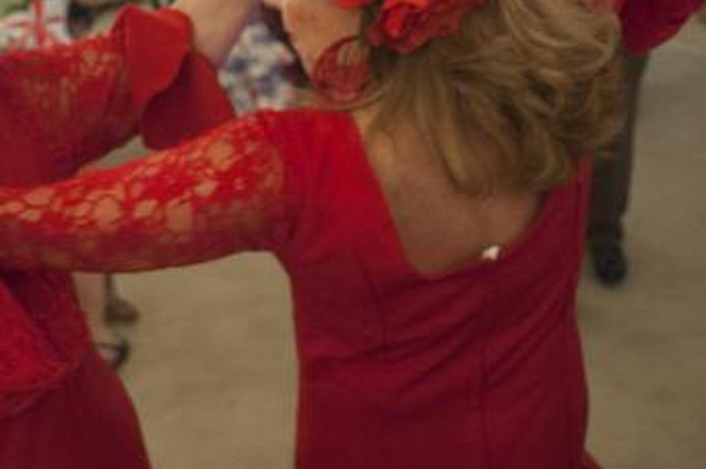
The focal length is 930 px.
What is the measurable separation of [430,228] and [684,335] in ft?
7.46

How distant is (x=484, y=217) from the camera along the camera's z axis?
1.12 meters

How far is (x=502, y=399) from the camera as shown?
1.27 m

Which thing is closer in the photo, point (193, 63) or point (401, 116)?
point (401, 116)

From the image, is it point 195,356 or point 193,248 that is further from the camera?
point 195,356

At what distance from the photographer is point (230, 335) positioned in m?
3.38

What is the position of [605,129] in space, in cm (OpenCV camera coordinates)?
(30, -13, 116)

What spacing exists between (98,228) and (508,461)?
67cm

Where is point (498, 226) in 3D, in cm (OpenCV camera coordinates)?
(17, -1, 113)

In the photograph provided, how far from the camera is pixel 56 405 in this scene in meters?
1.21

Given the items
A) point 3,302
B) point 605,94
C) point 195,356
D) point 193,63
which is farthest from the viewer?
point 195,356

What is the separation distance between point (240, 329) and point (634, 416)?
137 cm

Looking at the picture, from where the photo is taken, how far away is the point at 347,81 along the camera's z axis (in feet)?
3.59

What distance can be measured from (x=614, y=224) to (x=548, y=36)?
95.1 inches

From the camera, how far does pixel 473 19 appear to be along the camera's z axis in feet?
3.45

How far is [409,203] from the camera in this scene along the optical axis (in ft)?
3.46

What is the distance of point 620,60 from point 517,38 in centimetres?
23

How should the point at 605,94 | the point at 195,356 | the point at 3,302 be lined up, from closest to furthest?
the point at 3,302
the point at 605,94
the point at 195,356

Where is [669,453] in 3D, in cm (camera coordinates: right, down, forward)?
(83, 57, 264)

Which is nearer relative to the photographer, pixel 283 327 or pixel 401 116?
pixel 401 116

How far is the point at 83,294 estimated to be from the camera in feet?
10.8

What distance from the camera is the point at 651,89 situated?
207 inches

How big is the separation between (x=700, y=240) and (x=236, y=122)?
301 cm
